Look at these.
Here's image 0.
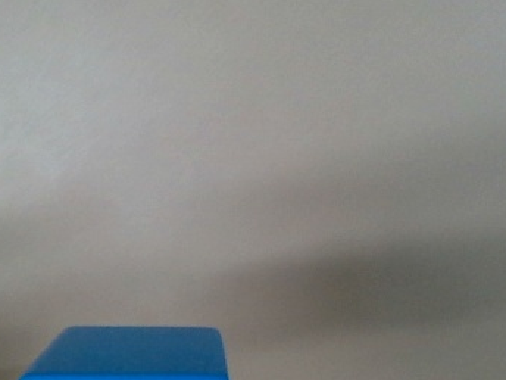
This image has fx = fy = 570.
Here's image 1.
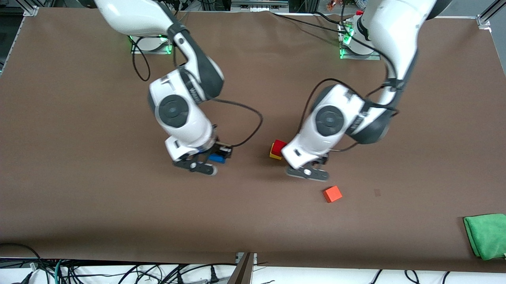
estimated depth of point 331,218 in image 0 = 348 millimeters.
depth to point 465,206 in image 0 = 349 millimeters.
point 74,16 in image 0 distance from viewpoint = 332 millimeters.
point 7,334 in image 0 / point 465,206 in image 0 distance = 294 millimeters.
